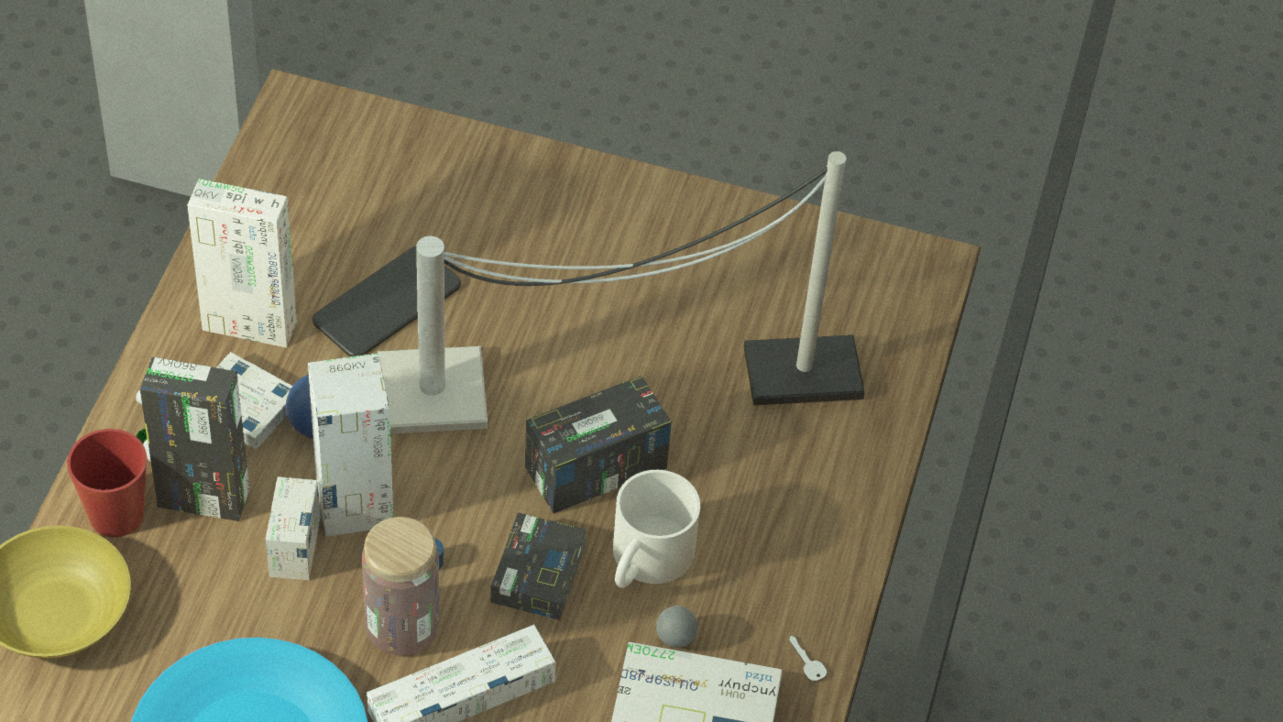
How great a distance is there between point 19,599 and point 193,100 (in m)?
1.340

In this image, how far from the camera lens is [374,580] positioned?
2.533 m

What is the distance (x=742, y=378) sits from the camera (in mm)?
2853

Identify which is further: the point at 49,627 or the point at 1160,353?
the point at 1160,353

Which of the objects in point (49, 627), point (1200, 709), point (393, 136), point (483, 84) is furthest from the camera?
point (483, 84)

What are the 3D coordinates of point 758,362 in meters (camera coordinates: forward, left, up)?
(2.849, -0.121, -0.001)

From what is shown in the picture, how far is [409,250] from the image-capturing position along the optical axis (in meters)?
2.927

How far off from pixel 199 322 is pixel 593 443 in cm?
46.3

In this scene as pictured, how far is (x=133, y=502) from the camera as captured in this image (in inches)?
104.41

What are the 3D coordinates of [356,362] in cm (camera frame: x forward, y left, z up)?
(259.4, 26.8, -0.1)

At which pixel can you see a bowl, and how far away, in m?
(60, 591), 2.646 m

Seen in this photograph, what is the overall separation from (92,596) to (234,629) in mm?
142

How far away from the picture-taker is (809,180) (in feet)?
8.592

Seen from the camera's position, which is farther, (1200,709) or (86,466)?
(1200,709)

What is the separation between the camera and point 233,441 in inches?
103.16

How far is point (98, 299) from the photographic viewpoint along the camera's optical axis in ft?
12.750

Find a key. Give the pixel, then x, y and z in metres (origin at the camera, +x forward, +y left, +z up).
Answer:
(809, 666), at (2.637, -0.161, -0.293)

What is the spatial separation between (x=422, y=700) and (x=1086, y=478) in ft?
4.854

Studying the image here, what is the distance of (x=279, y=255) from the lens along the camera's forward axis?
8.970 ft
